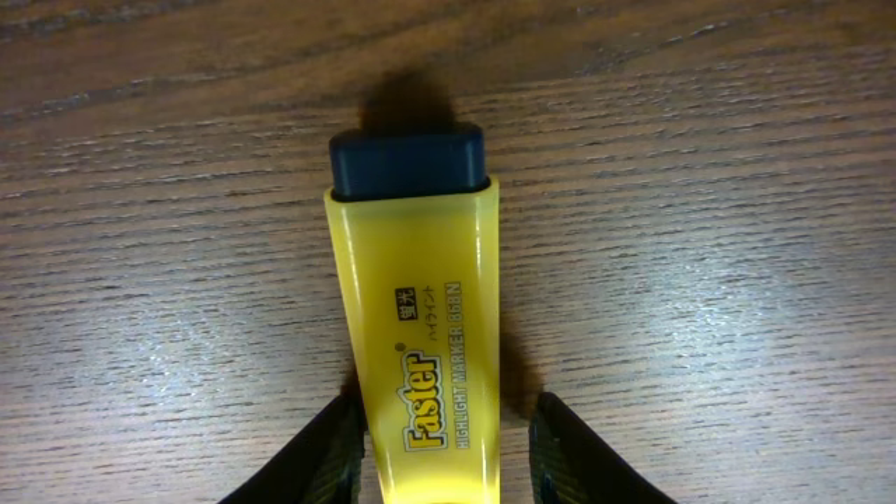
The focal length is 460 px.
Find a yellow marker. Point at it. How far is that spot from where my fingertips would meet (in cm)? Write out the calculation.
Where the fingertips would meet: pixel (444, 414), depth: about 9.5 cm
Yellow marker: pixel (412, 200), depth: about 6.4 cm
Forward = object depth - fingertip depth = 6.4 - 9.5 = -3.1 cm
Right of the fingertips: about -0.4 cm
Down from the fingertips: about -4.1 cm
Straight-line distance = sqrt(forward^2 + right^2 + down^2) = sqrt((-3.1)^2 + (-0.4)^2 + (-4.1)^2) = 5.2 cm
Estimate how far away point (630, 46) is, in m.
0.07
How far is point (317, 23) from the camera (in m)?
0.07
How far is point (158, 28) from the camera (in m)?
0.07
